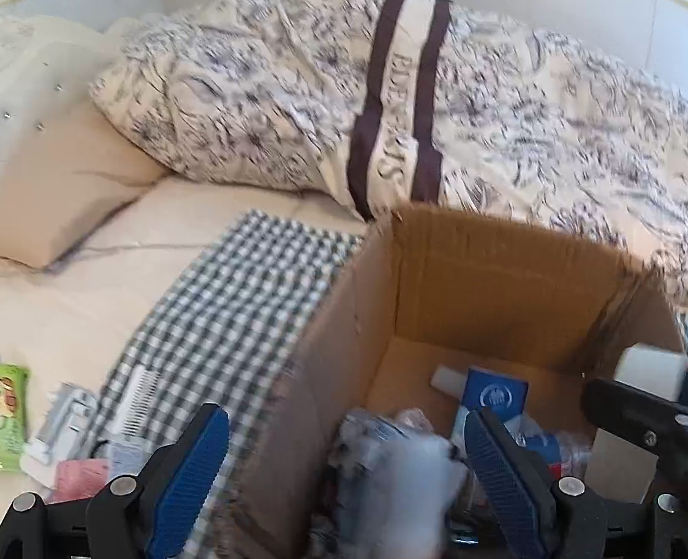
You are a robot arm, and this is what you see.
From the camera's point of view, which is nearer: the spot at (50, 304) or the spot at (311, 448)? The spot at (311, 448)
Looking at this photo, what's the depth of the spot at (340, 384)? 9.2 inches
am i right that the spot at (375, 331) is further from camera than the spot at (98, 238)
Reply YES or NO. NO
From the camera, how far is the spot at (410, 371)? 13.1 inches
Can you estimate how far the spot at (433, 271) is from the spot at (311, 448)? 6.8 inches
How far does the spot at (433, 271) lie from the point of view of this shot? 11.9 inches
